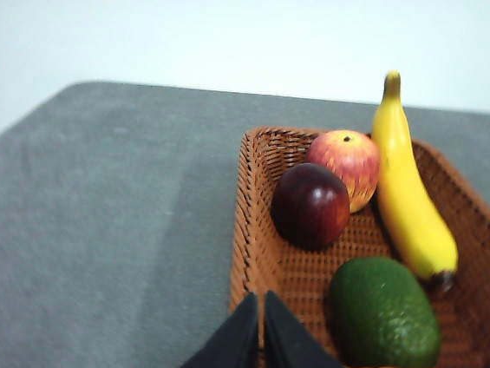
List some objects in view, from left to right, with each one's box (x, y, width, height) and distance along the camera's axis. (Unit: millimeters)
1. red apple: [271, 163, 79, 87], 295 mm
2. red apple: [305, 130, 75, 83], 335 mm
3. yellow banana: [371, 71, 87, 219], 292 mm

